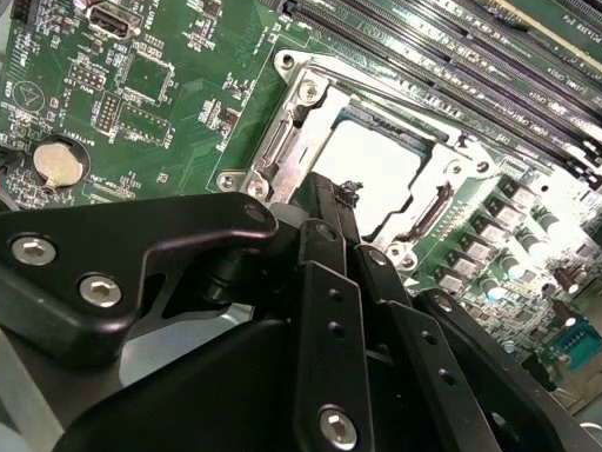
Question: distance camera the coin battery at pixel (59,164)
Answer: 0.188m

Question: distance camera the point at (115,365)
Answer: 0.071m

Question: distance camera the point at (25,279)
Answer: 0.064m

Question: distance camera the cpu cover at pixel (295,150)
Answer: 0.187m

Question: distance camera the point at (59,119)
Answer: 0.184m

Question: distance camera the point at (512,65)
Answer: 0.177m

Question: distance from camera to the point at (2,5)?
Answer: 0.136m

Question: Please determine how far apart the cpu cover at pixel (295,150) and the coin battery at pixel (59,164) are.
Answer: 0.098m

